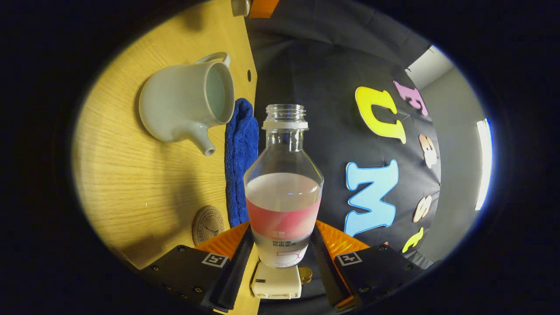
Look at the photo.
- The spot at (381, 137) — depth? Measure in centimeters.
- 48.4 cm
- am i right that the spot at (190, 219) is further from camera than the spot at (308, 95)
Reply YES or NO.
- NO
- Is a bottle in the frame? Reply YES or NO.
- YES
